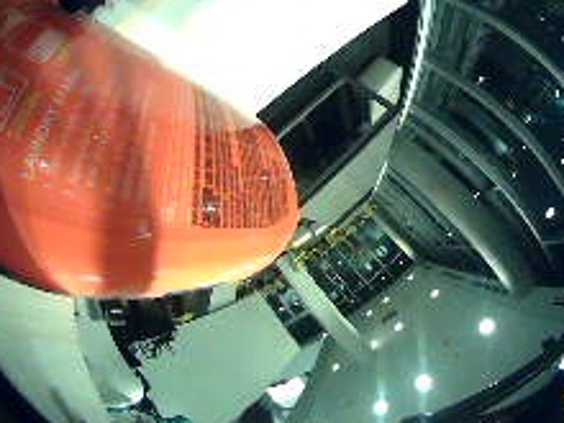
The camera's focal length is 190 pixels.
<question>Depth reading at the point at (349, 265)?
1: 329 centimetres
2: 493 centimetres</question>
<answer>2</answer>
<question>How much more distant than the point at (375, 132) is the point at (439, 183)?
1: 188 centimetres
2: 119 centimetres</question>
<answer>1</answer>
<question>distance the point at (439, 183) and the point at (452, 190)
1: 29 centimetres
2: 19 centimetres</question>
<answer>1</answer>
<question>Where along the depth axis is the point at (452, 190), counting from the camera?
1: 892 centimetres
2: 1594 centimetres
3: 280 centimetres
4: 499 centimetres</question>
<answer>3</answer>
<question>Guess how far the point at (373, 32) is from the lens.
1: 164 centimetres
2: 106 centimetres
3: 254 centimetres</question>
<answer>2</answer>
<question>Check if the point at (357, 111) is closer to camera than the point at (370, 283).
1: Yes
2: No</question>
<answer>1</answer>
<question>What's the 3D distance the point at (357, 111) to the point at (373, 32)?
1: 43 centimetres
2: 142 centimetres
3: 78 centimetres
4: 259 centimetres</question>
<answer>3</answer>
